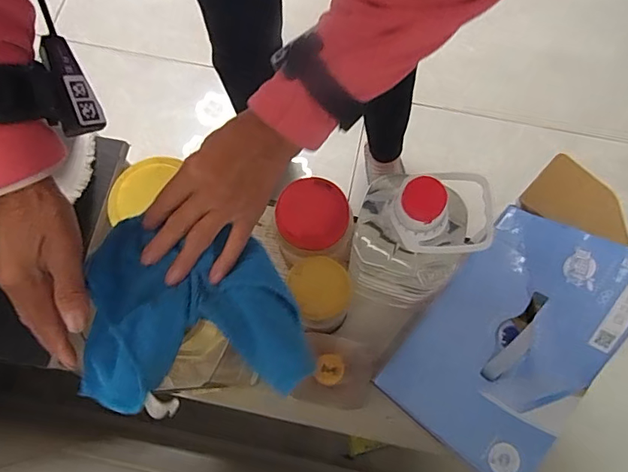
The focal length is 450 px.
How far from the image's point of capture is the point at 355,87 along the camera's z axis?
0.32 meters

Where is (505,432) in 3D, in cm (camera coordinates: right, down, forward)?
(19.9, 20.4, 47.3)

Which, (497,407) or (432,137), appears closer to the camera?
(497,407)

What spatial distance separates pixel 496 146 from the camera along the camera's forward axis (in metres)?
1.06

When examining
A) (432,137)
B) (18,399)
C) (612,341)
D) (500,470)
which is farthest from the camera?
(432,137)

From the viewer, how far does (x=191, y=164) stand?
1.137 feet

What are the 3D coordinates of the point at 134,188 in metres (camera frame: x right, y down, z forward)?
(-0.215, -0.057, 0.543)

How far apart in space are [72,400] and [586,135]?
51.16 inches

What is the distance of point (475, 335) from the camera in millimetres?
519

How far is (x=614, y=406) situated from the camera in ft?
3.27

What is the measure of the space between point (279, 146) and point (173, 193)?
0.302 feet

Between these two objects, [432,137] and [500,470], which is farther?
[432,137]

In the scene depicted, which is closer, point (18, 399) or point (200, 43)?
point (18, 399)

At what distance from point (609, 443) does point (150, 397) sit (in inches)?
40.36

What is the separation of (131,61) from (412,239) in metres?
0.95

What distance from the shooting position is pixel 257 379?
0.61m

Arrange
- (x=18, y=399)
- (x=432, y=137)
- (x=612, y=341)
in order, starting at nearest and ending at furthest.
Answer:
(x=612, y=341), (x=18, y=399), (x=432, y=137)

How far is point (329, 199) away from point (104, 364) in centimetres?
30.0

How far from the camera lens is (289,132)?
33.1cm

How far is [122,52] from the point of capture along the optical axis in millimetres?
1101

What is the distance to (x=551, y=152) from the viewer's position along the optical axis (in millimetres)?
1068

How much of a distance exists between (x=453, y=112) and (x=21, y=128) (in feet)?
3.19

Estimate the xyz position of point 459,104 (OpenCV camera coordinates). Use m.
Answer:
(0.349, -0.316, 1.091)
